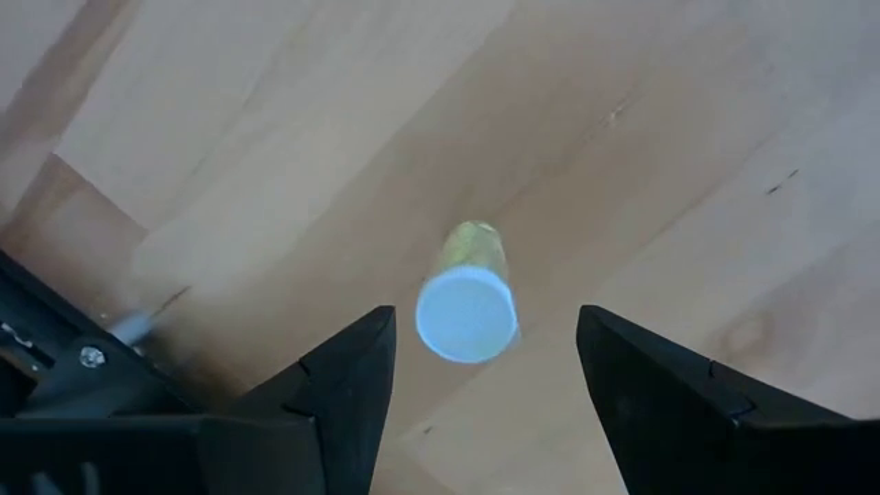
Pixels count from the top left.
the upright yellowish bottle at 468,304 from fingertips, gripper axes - 4 mm left; 2 mm up; 10 mm forward
